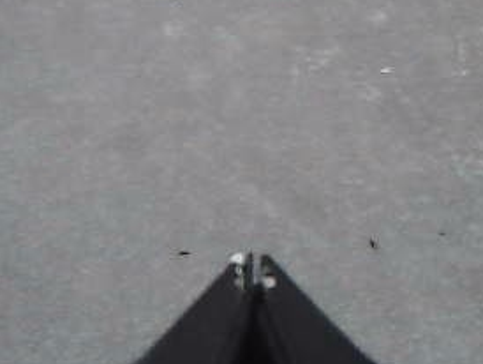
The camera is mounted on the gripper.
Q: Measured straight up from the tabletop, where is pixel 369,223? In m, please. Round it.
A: It's 0.00 meters up.
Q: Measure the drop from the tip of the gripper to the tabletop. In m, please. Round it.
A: The tips are 0.12 meters up.
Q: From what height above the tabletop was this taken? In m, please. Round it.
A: The camera is at 0.22 meters.
